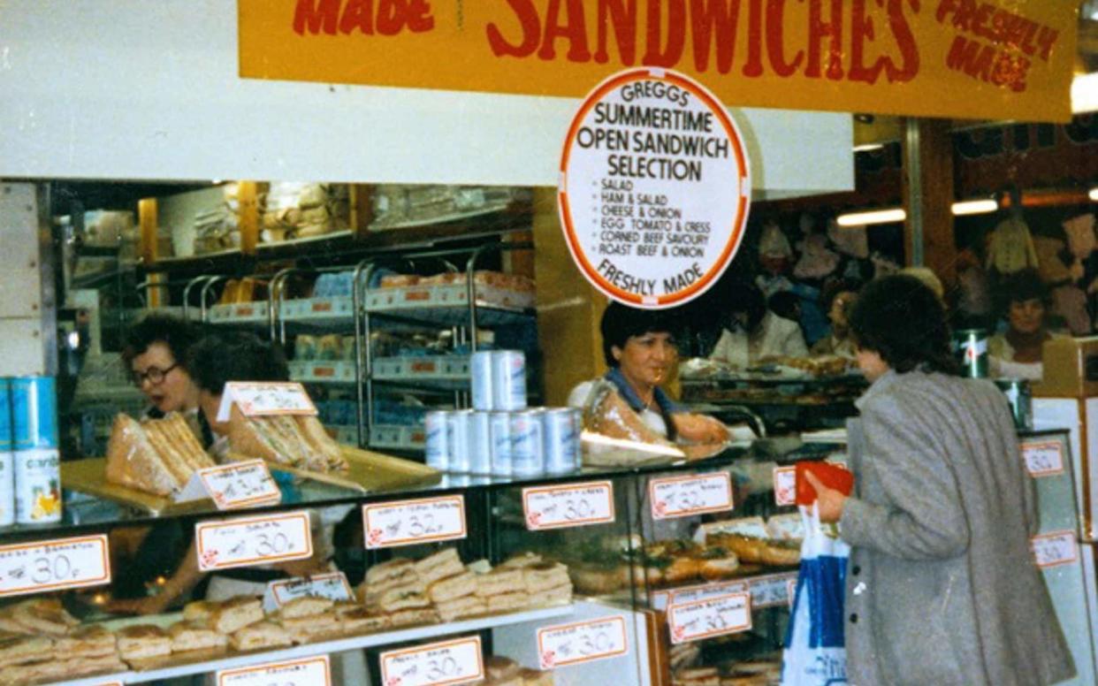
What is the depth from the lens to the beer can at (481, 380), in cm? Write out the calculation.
Edges: (480, 350), (482, 410)
True span across the view: about 13.6 cm
Span in pixels = sqrt((482 - 480)^2 + (410 - 350)^2) = 60 px
Focal length: about 1350 px
Distance = focal length * true span / span in pixels = 1350 * 13.6 / 60 = 306.0 cm
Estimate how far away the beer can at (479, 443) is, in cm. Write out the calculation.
Edges: (479, 411), (481, 475)
True span across the view: about 14.5 cm
Span in pixels = sqrt((481 - 479)^2 + (475 - 411)^2) = 64 px
Distance = focal length * true span / span in pixels = 1350 * 14.5 / 64 = 305.9 cm
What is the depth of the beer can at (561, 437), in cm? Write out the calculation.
Edges: (561, 407), (564, 474)
True span across the view: about 15.0 cm
Span in pixels = sqrt((564 - 561)^2 + (474 - 407)^2) = 67 px
Distance = focal length * true span / span in pixels = 1350 * 15.0 / 67 = 302.2 cm
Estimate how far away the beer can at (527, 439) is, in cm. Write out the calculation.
Edges: (527, 409), (529, 478)
True span across the view: about 15.2 cm
Span in pixels = sqrt((529 - 527)^2 + (478 - 409)^2) = 69 px
Distance = focal length * true span / span in pixels = 1350 * 15.2 / 69 = 297.4 cm
